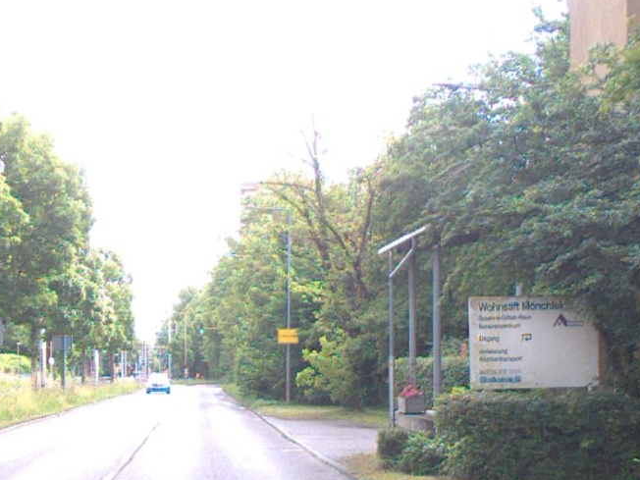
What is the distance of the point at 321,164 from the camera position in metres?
55.4

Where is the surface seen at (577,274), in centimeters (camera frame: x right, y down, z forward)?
(311, 40, 1945)

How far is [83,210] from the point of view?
158 feet

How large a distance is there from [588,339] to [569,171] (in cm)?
244

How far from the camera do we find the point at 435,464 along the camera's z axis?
2341cm

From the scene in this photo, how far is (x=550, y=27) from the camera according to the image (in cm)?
5035

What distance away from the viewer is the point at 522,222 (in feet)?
74.6

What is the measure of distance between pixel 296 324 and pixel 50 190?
2823 centimetres

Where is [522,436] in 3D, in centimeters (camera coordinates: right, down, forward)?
(258, 240, 2031)

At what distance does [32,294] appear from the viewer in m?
50.1

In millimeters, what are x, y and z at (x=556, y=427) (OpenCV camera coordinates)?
(3294, 2511, 22324)

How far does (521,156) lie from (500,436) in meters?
4.46

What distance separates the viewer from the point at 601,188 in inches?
752

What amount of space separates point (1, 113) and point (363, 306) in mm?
14075

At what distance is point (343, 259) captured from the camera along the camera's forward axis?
5644 cm

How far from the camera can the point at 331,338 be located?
209ft

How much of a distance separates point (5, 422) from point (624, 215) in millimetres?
27590
